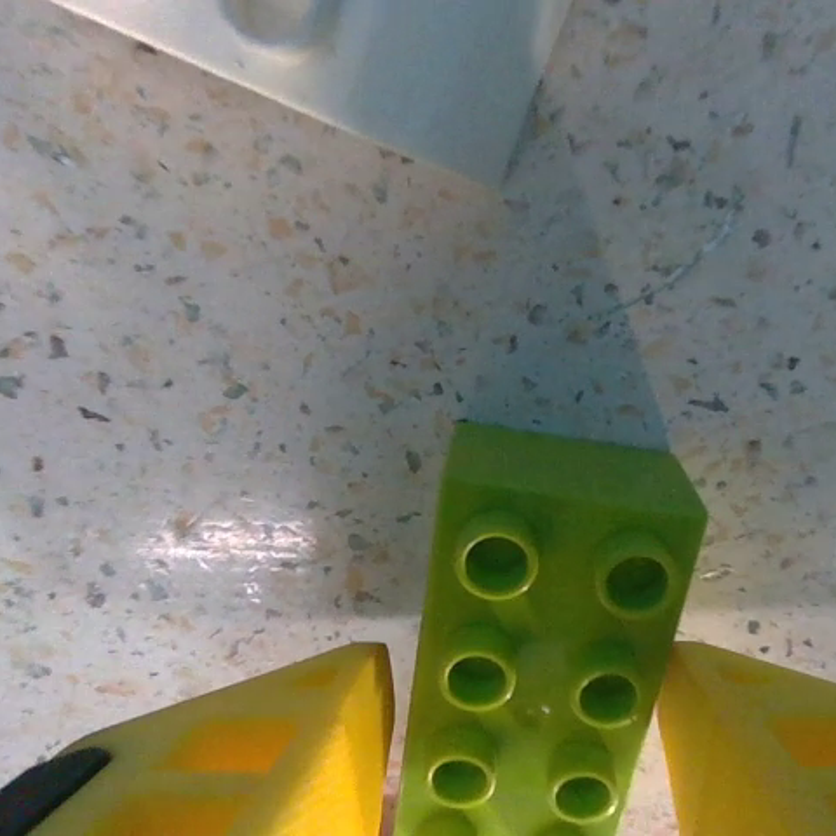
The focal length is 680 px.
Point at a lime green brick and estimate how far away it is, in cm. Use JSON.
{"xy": [556, 610], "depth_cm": 8.2}
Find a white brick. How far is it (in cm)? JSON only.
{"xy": [391, 70], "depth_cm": 6.9}
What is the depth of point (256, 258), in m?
0.088
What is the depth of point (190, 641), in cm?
10.7
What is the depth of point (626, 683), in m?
0.085
